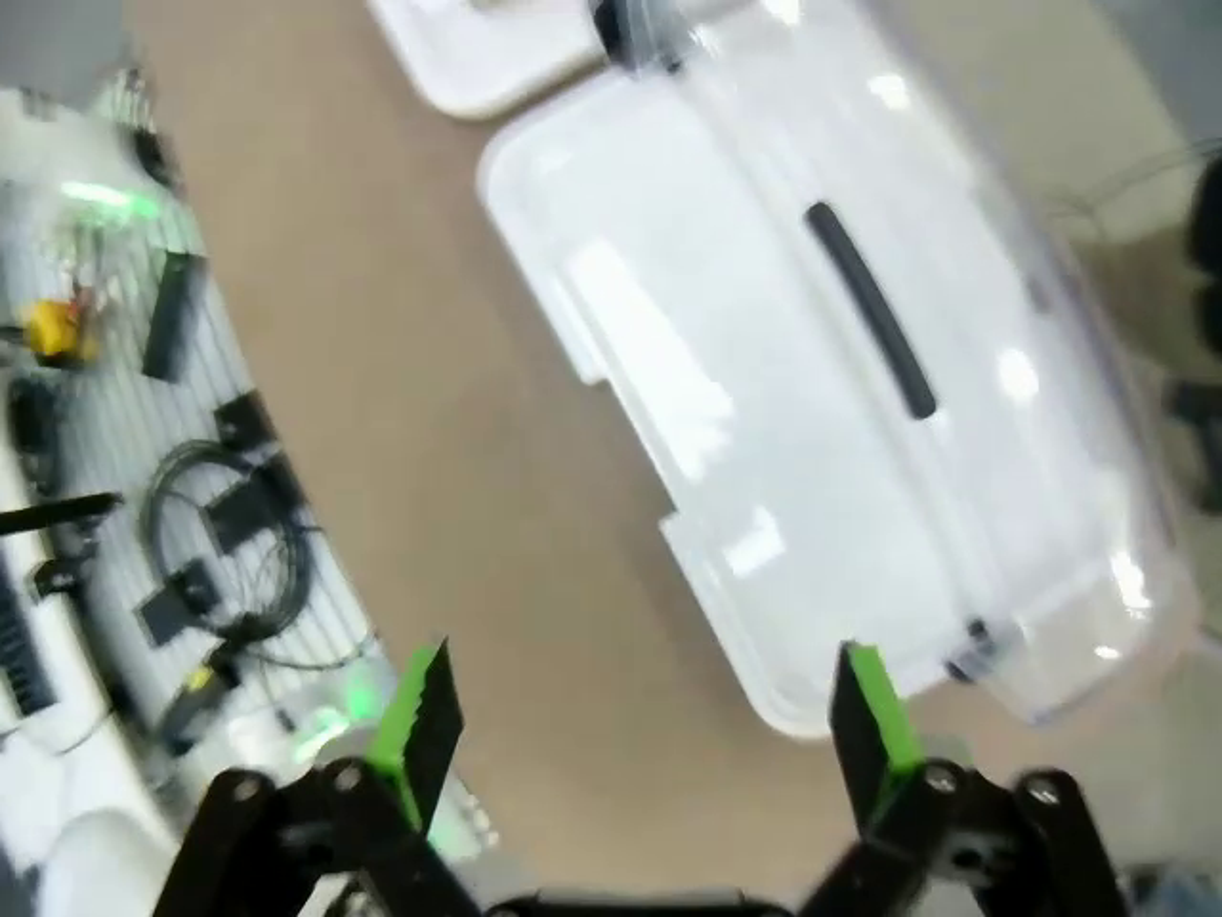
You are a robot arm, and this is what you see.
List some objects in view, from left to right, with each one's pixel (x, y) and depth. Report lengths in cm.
- yellow plastic part: [52, 329], 63.7 cm
- coiled black cable: [256, 625], 68.1 cm
- white plastic tray: [466, 58], 44.7 cm
- clear plastic lid: [1049, 511], 41.2 cm

